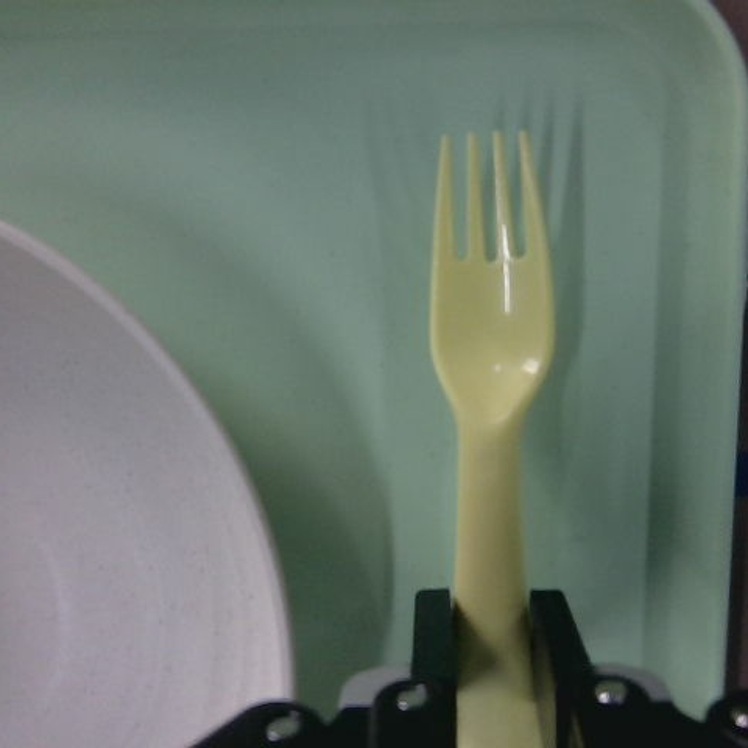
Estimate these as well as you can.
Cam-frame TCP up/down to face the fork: Up
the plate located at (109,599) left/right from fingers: 9.0 cm to the left
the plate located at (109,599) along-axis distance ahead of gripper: 1.1 cm
